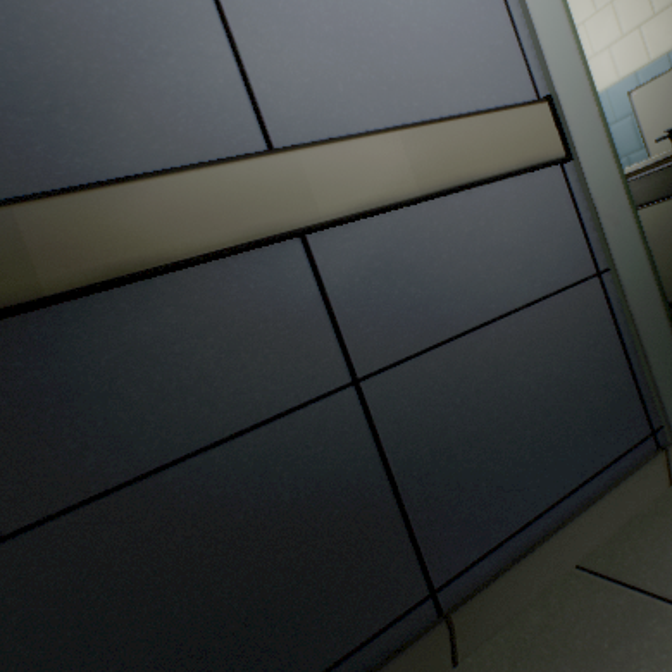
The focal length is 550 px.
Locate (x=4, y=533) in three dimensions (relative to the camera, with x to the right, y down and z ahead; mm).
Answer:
(-504, 301, 950)

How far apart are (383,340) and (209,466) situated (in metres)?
0.43

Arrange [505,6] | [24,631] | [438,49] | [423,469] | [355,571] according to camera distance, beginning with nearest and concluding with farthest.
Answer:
1. [24,631]
2. [355,571]
3. [423,469]
4. [438,49]
5. [505,6]

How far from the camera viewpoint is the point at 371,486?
1.18 meters

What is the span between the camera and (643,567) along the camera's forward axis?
1.23 metres

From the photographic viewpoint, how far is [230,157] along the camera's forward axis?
3.50 ft

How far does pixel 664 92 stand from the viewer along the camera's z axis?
327cm

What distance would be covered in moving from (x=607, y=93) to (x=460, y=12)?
2.92 metres

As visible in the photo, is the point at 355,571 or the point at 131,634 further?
the point at 355,571

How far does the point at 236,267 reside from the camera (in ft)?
3.64

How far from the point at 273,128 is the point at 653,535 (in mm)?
1326

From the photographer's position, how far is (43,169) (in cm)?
100

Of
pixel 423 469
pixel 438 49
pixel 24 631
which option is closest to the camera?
pixel 24 631

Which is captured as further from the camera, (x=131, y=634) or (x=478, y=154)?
(x=478, y=154)

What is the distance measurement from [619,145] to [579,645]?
3637 mm

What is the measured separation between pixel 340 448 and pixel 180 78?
2.64 ft

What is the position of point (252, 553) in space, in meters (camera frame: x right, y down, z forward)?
(-0.15, 0.40, 1.08)

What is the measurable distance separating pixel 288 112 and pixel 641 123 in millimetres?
3341

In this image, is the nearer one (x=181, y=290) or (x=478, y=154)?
(x=181, y=290)

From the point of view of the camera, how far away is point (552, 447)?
1.37 metres

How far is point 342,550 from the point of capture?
3.77 ft

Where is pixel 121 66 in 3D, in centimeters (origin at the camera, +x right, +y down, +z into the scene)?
(-39, -51, 106)

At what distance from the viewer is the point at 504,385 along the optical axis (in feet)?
4.37
